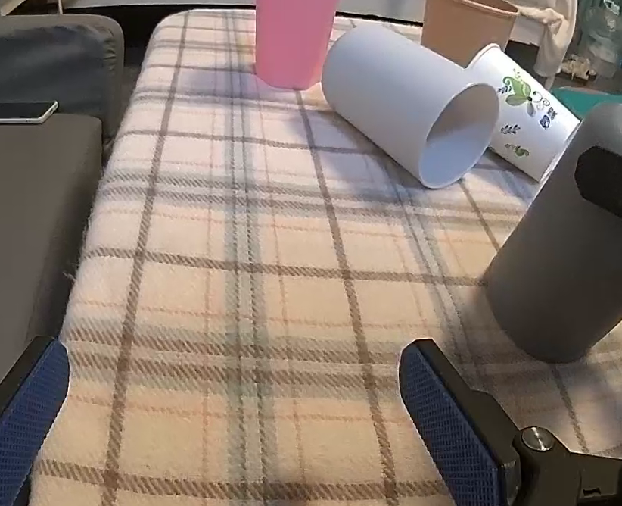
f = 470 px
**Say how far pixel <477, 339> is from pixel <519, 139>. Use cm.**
Approx. 15 cm.

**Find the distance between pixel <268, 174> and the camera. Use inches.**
Approx. 10 in.

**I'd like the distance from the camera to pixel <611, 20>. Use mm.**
Approx. 2080 mm.

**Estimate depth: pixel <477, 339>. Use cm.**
Approx. 20 cm.

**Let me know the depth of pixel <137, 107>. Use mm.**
Approx. 285 mm.

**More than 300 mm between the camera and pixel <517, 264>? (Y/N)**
N.

